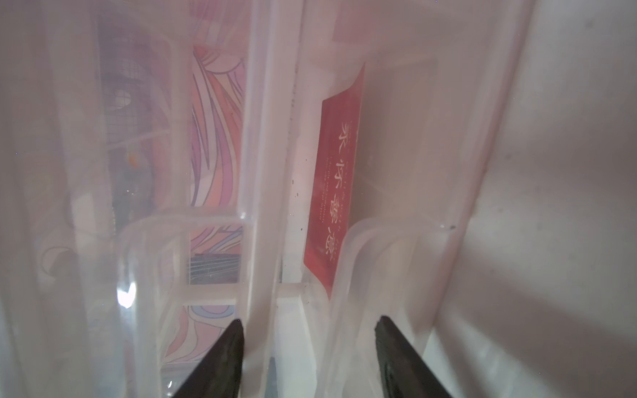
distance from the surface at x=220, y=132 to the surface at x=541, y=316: 55.3 centimetres
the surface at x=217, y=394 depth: 6.3 centimetres
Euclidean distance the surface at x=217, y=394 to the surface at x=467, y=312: 8.1 centimetres
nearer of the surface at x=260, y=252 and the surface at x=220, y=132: the surface at x=260, y=252
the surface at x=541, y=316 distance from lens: 6.5 centimetres
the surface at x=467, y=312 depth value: 8.6 centimetres
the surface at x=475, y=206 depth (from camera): 8.2 centimetres
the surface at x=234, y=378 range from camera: 6.6 centimetres
